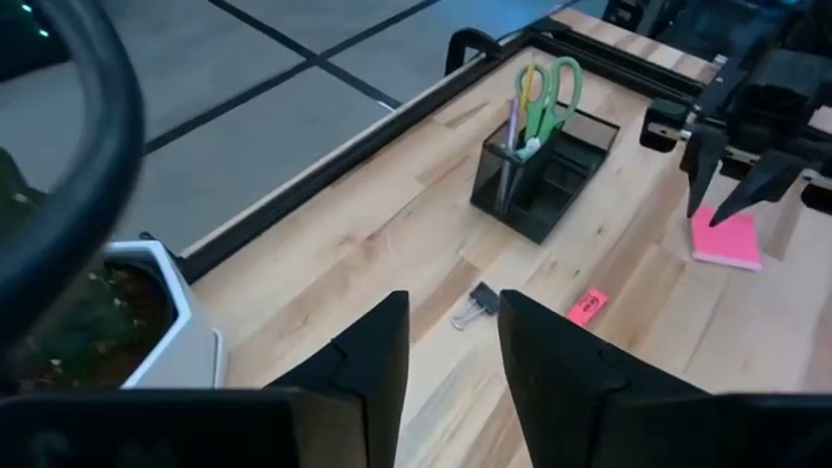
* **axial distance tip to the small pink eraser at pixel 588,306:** 309 millimetres
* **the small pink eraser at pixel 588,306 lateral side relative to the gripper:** Right
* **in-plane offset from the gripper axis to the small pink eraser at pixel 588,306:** 173 millimetres right, 171 millimetres down
